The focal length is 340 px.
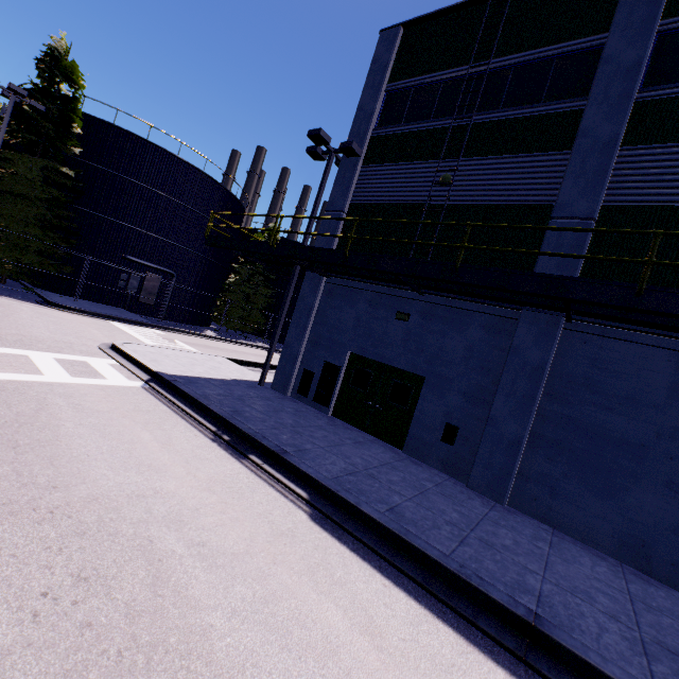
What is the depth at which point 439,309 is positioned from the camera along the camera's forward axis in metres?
10.4

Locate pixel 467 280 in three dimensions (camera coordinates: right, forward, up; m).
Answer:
(2.67, 7.10, 1.23)

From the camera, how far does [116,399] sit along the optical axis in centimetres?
827

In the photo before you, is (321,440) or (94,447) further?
(321,440)

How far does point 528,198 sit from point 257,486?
10067 millimetres

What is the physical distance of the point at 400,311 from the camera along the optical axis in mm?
11195

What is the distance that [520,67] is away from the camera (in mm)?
10422

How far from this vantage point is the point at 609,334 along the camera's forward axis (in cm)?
798

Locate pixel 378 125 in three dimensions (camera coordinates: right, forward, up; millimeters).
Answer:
(1511, 13250, 8343)

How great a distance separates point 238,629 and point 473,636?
2948 millimetres

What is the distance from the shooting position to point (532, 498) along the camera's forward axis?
8.30m

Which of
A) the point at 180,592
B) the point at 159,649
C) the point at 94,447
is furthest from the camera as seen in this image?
the point at 94,447

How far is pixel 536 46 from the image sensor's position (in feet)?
33.2

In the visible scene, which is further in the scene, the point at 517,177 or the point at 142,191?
the point at 142,191

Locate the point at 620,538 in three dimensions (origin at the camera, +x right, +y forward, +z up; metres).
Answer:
(6.03, 7.29, -4.27)

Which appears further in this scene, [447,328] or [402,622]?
[447,328]

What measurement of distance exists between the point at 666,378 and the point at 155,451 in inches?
418

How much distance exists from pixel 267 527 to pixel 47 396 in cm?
583

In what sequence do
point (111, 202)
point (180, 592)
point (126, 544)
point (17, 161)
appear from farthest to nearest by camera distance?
point (111, 202), point (17, 161), point (126, 544), point (180, 592)

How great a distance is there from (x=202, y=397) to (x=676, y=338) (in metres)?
11.5

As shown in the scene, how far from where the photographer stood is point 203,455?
267 inches

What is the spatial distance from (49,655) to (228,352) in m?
19.5

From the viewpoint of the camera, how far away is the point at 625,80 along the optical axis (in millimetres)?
8492
